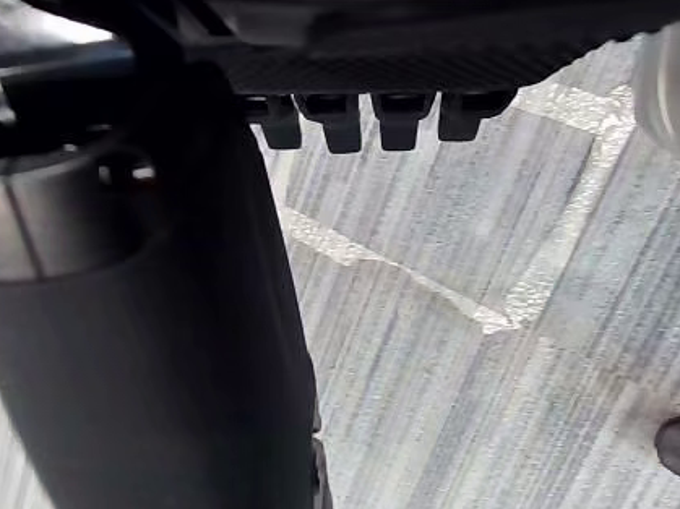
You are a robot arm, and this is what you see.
the spot at (593, 490) depth value - 54.6 cm
lens-to-spot at (352, 29) distance - 5.5 cm
camera proximity the spot at (619, 245) vs the spot at (245, 12) - the spot at (245, 12)
lens-to-spot at (270, 316) distance - 6.2 cm
the spot at (659, 427) depth (from camera) - 51.2 cm
the spot at (414, 459) distance from viewpoint - 63.6 cm
